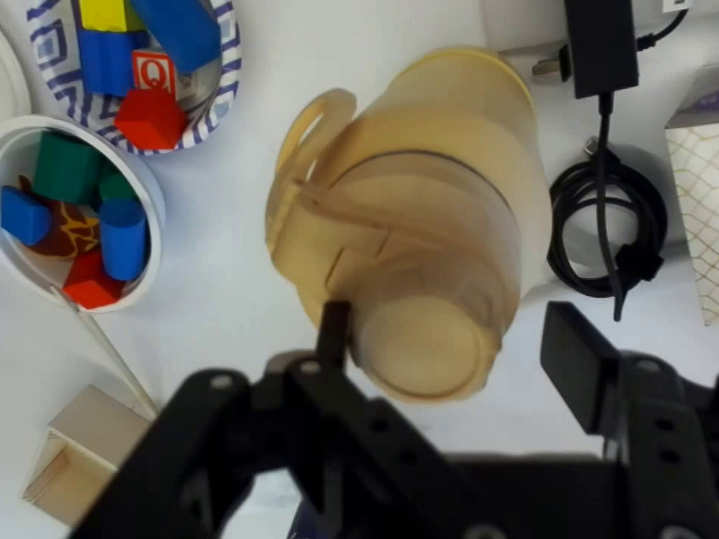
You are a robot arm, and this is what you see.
excess range of point 694,120 relative to point 389,159 (cm): 8.7
nearest pick (point 561,105, point 465,159): point 465,159
depth offset point 362,279 relative to point 403,464 (cm): 6.8
